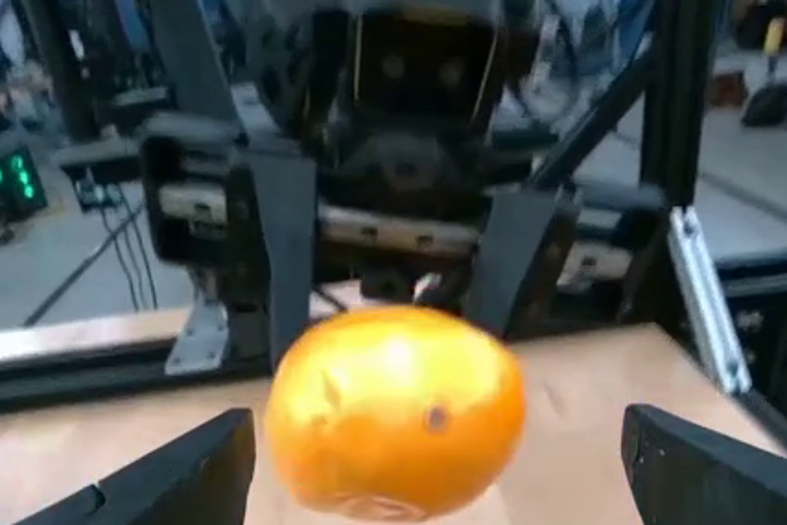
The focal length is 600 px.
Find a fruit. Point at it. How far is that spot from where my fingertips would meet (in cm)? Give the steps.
Where the fingertips would meet: at (438, 428), depth ≈ 11.0 cm
Fruit: at (397, 400), depth ≈ 11.5 cm
Forward = object depth − fingertip depth = 11.5 − 11.0 = 0.5 cm
Right of the fingertips ≈ -0.7 cm
Down from the fingertips ≈ -0.4 cm
Total distance = √(forward² + right² + down²) = √(0.5² + (-0.7)² + (-0.4)²) = 0.9 cm
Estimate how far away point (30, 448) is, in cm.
49.0
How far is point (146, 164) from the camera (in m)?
0.203
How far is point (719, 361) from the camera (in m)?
0.461
